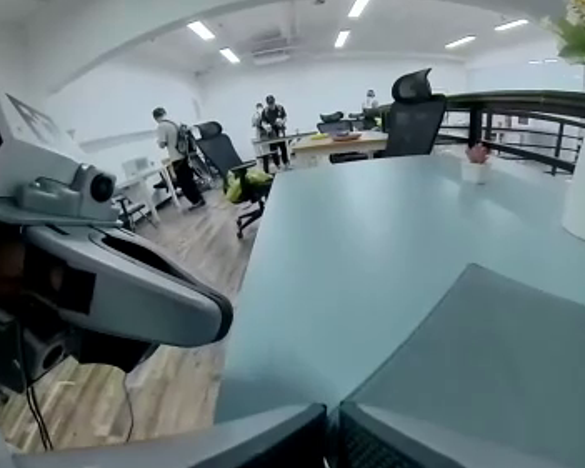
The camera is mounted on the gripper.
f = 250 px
Question: Is the notebook at (520, 358) nearer the camera than pixel (239, 110), or is it the reverse?
Answer: notebook at (520, 358)

Question: I want to know how far pixel (239, 110) is from the notebook at (520, 358). [meters]
Answer: 6.18

Question: Please report the distance between the lens and pixel (465, 362). [meters]
Answer: 0.12

Question: Please compute the straight-line distance between pixel (412, 285) and pixel (145, 210). [meters]
Answer: 4.70

Question: Which is nearest the camera out of pixel (339, 65) and pixel (145, 210)?
Answer: pixel (145, 210)

Question: How long would a straight line from pixel (465, 362) to pixel (339, 65) be, in meters?
Answer: 6.06

Question: distance from camera to pixel (344, 105), in meters?
Answer: 4.98

Question: Pixel (219, 315) and pixel (344, 105): distance, in meters?
Answer: 5.65

